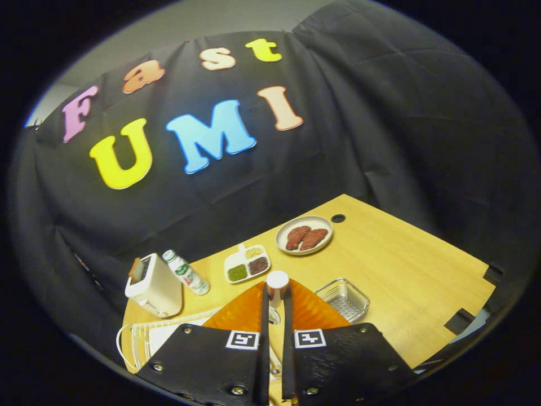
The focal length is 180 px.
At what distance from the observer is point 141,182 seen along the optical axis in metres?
0.68

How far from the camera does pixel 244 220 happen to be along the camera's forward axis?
2.913ft

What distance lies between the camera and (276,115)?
0.85m

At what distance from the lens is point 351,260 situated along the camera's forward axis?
41.1cm

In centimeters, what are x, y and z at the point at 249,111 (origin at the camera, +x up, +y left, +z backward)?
(51.6, 10.6, -80.0)

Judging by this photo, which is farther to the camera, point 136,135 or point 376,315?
point 136,135

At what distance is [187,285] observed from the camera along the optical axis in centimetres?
44.7

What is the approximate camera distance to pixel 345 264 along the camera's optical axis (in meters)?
0.41

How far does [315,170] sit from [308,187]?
121 millimetres

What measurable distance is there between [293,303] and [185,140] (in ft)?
2.76

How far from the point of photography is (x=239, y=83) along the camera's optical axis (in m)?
0.75

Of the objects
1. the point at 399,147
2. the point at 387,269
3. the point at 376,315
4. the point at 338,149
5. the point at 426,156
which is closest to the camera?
the point at 376,315

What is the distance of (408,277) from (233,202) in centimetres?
76.2

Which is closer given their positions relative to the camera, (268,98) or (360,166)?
(268,98)

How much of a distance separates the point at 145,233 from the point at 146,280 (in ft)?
1.44

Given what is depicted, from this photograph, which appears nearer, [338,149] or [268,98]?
[268,98]

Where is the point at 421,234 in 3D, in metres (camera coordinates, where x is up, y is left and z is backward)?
(-0.091, -0.393, -0.358)

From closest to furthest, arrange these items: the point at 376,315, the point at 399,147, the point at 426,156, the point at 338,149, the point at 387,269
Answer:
the point at 376,315
the point at 387,269
the point at 426,156
the point at 399,147
the point at 338,149

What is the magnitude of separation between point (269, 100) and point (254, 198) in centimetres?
59.0

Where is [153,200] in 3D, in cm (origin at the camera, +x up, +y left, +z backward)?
(1.9, 52.9, -71.6)

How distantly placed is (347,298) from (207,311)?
37.1cm

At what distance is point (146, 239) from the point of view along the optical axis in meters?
0.72

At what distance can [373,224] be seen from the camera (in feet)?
1.62
